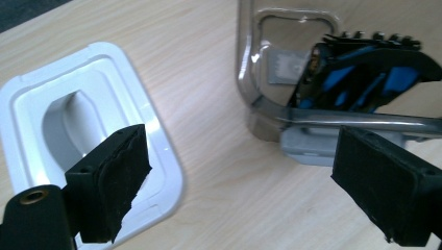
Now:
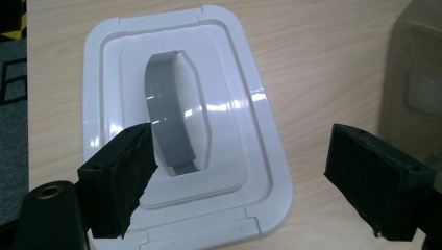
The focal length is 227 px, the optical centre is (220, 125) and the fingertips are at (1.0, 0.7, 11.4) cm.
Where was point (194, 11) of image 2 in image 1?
[83, 52]
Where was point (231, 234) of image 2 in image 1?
[142, 222]
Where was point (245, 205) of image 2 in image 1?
[149, 198]
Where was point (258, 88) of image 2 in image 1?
[144, 104]
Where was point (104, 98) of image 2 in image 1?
[24, 149]
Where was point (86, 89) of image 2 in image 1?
[5, 144]
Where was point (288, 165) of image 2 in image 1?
[176, 158]
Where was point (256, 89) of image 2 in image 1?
[144, 105]
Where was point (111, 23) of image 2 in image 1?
[13, 82]
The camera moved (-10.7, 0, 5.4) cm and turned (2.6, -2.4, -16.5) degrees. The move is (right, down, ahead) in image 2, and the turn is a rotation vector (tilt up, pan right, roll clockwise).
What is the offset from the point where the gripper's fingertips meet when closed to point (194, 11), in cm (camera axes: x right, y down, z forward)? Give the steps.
Same point in image 1: (83, 52)
Lens distortion: small
With the camera's turn undone = (83, 52) rotated by (-2.6, 2.4, 16.5) degrees = (121, 32)
Parallax in x = 121 - 194 = -73 px
Pixels from centre = 121 - 220 = -99 px
Depth = (focal length × move right - pixels from centre × move ahead) / parallax = (227 × (-10.7) - (-99) × 5.4) / (-73) = (-2428.9 - (-534.6)) / (-73) = -1894.3 / (-73) = 25.9 cm
Right of the camera = (x - centre x) × depth / focal length = (194 - 220) × 25.9 / 227 = -3.0 cm
Down from the camera = (y - centre y) × depth / focal length = (11 - 125) × 25.9 / 227 = -13.0 cm
From the fingertips = (right, down, depth) - fingertips = (-3.0, -13.0, 25.9) - (1.0, 0.7, 11.4) = (-4.0, -13.7, 14.5) cm
Would the fingertips close on that exact spot? no
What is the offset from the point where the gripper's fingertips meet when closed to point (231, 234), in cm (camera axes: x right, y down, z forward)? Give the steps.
Same point in image 1: (142, 222)
Lens distortion: small
With the camera's turn undone = (142, 222) rotated by (-2.6, 2.4, 16.5) degrees = (125, 208)
Parallax in x = 125 - 231 = -106 px
Pixels from centre = 125 - 220 = -95 px
Depth = (focal length × move right - pixels from centre × move ahead) / parallax = (227 × (-10.7) - (-95) × 5.4) / (-106) = (-2428.9 - (-513)) / (-106) = -1915.9 / (-106) = 18.1 cm
Right of the camera = (x - centre x) × depth / focal length = (231 - 220) × 18.1 / 227 = 0.9 cm
Down from the camera = (y - centre y) × depth / focal length = (234 - 125) × 18.1 / 227 = 8.7 cm
From the fingertips = (right, down, depth) - fingertips = (0.9, 8.7, 18.1) - (1.0, 0.7, 11.4) = (-0.1, 8.0, 6.7) cm
Would the fingertips close on that exact spot? no
